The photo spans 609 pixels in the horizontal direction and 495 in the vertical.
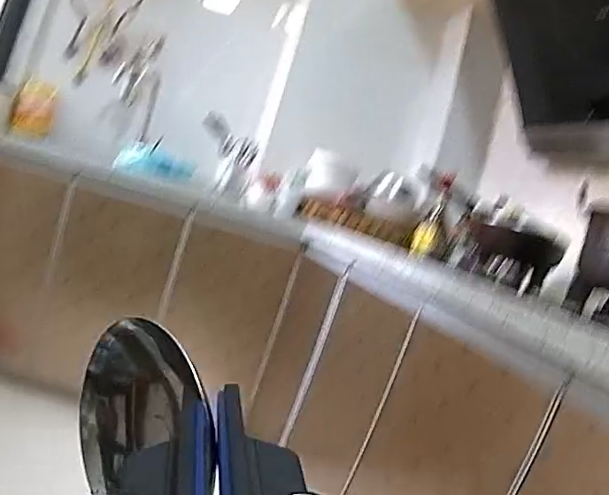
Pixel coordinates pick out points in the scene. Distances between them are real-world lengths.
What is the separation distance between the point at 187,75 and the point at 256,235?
0.779 metres

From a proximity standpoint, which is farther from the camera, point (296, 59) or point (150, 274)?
point (296, 59)

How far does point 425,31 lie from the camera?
77.36 inches

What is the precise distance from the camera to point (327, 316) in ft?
4.580

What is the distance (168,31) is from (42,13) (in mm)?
528

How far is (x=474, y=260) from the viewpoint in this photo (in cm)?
127.3

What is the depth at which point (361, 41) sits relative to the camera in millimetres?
1922

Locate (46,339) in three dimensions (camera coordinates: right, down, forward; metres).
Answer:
(-0.825, 0.297, 1.602)

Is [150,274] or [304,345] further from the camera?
[150,274]

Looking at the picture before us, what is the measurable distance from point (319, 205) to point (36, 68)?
49.43 inches

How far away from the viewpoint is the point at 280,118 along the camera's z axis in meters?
1.892

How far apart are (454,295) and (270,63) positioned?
4.986 feet

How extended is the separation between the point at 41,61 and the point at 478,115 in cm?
168.2

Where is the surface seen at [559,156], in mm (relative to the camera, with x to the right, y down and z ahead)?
(770, -270, 1490)

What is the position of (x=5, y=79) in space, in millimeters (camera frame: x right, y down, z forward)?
(-1151, -682, 1846)

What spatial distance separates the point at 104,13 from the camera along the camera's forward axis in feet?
6.340

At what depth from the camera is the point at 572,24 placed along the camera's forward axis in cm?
116.2

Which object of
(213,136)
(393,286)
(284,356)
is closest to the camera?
(393,286)

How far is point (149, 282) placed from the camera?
164.9 centimetres

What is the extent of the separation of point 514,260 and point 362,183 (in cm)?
86.2

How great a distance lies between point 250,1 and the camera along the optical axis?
205.1 centimetres

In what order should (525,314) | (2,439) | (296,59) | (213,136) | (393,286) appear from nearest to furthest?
(525,314), (393,286), (2,439), (296,59), (213,136)

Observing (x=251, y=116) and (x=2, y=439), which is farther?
(x=251, y=116)
